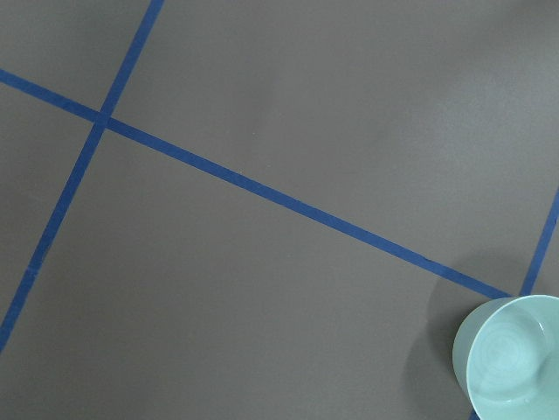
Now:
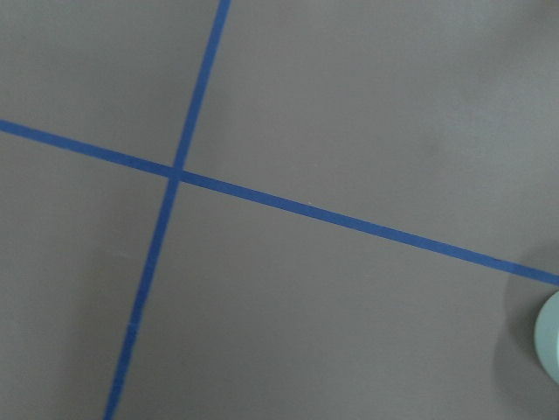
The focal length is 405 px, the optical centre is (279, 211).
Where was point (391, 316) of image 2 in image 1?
[308, 302]
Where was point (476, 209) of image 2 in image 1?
[414, 205]
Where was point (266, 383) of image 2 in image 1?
[165, 352]
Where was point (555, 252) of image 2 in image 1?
[490, 262]
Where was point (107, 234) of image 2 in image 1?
[20, 172]
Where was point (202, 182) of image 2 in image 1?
[128, 132]
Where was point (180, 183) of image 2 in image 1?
[105, 130]
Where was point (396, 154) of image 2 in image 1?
[340, 134]
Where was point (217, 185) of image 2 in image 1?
[145, 137]
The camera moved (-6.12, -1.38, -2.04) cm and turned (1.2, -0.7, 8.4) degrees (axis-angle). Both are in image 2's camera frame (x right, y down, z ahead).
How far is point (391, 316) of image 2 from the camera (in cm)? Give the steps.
In image 1: (308, 302)
Lens distortion: small
With the camera's turn undone = (308, 302) rotated by (-1.2, 0.7, -8.4) degrees = (327, 305)
Parallax in x = 327 - 391 = -64 px
Pixels from centre = 327 - 279 = 48 px
Depth = (focal length × move right - pixels from centre × move ahead) / parallax = (405 × (-6.12) - 48 × (-2.04)) / (-64) = (-2478.6 - (-97.92)) / (-64) = -2380.68 / (-64) = 37.2 cm
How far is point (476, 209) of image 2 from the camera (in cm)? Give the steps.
In image 1: (414, 205)
Lens distortion: small
With the camera's turn undone = (414, 205) rotated by (-1.2, 0.7, -8.4) degrees = (418, 193)
Parallax in x = 418 - 476 = -58 px
Pixels from centre = 418 - 279 = 139 px
Depth = (focal length × move right - pixels from centre × move ahead) / parallax = (405 × (-6.12) - 139 × (-2.04)) / (-58) = (-2478.6 - (-283.56)) / (-58) = -2195.04 / (-58) = 37.8 cm
